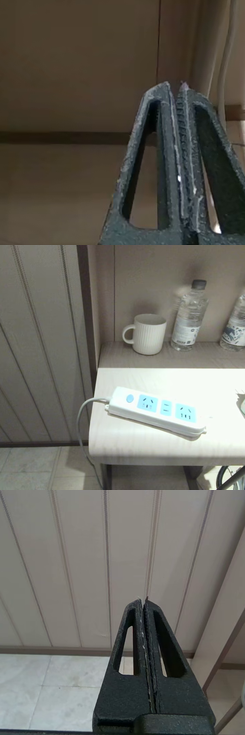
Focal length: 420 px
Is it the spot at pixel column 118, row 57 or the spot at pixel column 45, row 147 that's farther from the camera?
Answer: the spot at pixel column 45, row 147
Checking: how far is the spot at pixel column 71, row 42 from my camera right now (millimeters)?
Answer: 754 mm
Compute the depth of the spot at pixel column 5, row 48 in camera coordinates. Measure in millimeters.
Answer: 765 mm
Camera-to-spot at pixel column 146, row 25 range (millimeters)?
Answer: 709 mm
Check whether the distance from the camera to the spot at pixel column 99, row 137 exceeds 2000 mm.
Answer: no
